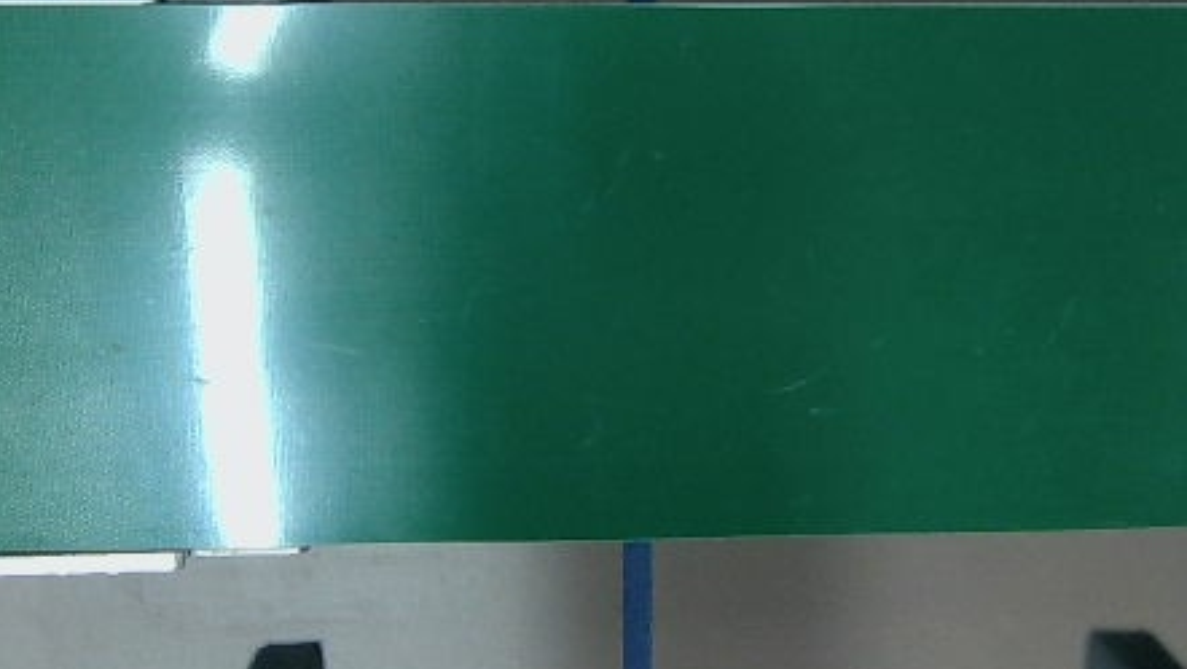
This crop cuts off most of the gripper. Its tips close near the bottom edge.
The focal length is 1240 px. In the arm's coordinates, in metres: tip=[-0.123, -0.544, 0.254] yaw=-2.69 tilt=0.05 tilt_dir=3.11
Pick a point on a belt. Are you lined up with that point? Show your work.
Belt: at (672, 272)
Going straight down, the gripper lands at: (612, 337)
Gap right in the picture ≈ 0.016 m
Gap up in the picture ≈ 0.018 m
Picture right, in the arm's axes = (cos(yaw), sin(yaw)) = (cos(-2.69), sin(-2.69)) = (-0.900, -0.436)
Picture up, in the arm's axes = (-sin(yaw), cos(yaw)) = (0.436, -0.900)
Move = gap right × picture right + gap up × picture up = 0.016 × (-0.900, -0.436) + 0.018 × (0.436, -0.900) = (-0.007, -0.023) m
Goal = tip + move = (-0.123, -0.544) + (-0.007, -0.023) = (-0.130, -0.567) m
Distance to move = √((-0.007)² + (-0.023)²) = 0.024 m
Lined up (within 0.02 m)? 0.024 ≥ 0.02, so no
